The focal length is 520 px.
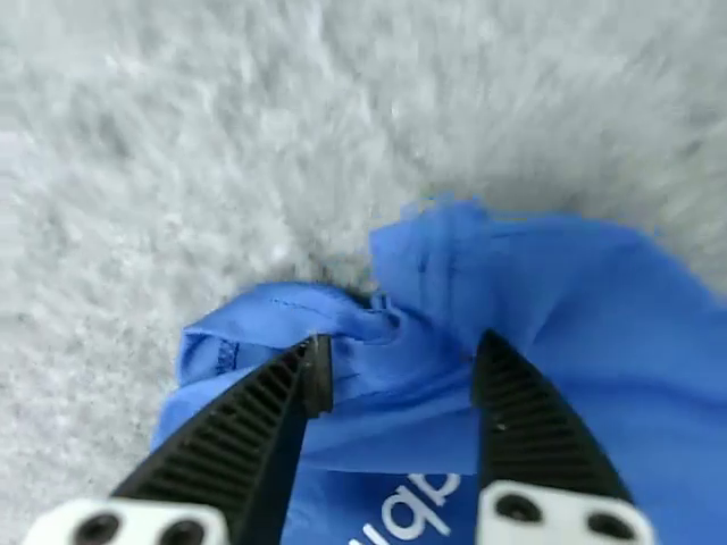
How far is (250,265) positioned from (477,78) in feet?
0.263

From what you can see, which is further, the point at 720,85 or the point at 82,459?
the point at 82,459

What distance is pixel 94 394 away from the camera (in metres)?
0.183

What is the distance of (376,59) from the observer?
0.403 ft

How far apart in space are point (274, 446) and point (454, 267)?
61 millimetres

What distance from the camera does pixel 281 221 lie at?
0.146m

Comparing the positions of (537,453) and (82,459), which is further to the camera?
(82,459)

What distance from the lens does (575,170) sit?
13.1 cm

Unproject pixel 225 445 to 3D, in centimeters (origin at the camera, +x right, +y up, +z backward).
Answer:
(-2.2, -3.2, -9.1)

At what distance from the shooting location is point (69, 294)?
0.163 meters

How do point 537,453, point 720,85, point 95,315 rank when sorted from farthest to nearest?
point 95,315, point 720,85, point 537,453

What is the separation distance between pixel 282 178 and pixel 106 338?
8.4 centimetres

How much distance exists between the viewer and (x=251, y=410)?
102mm

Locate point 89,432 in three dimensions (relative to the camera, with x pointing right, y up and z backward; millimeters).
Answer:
(-96, -61, -192)

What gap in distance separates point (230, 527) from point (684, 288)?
0.378 feet

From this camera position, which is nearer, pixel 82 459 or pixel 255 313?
pixel 255 313

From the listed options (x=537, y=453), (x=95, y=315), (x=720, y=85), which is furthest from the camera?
(x=95, y=315)

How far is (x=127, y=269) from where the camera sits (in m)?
0.157

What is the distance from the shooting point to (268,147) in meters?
0.136

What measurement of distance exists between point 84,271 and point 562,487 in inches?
5.59

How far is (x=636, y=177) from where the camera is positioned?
13.1 centimetres

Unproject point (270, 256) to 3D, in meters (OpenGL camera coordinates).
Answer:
(-0.023, 0.003, -0.151)

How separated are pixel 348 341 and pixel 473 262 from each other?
37 millimetres
